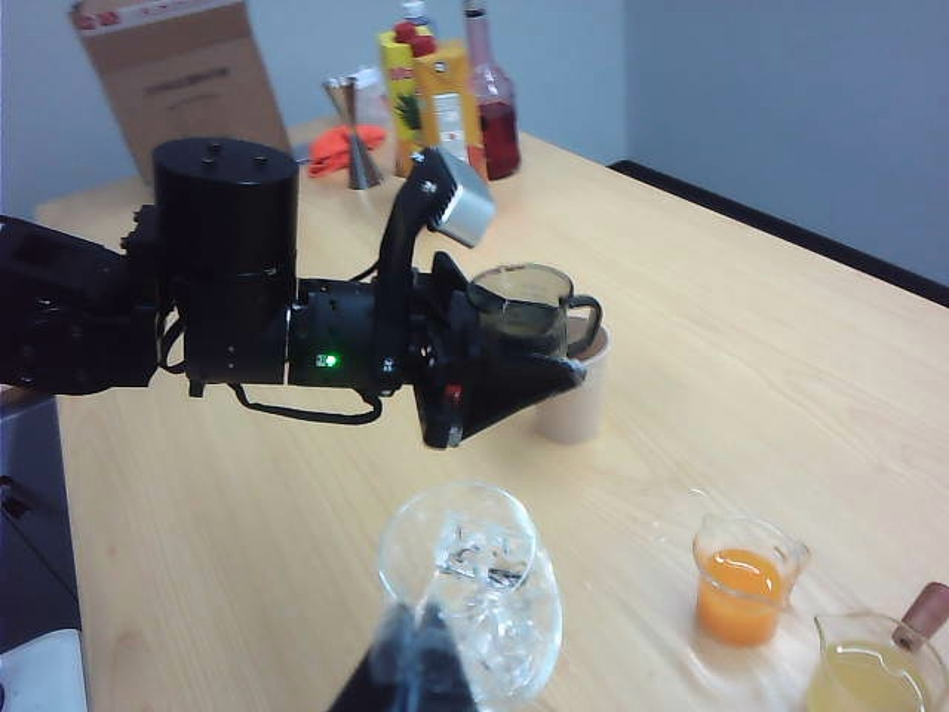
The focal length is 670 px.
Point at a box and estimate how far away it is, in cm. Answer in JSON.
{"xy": [177, 66], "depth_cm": 94.2}
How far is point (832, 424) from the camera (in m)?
0.561
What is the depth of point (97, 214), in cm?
115.4
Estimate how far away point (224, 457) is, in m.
0.630
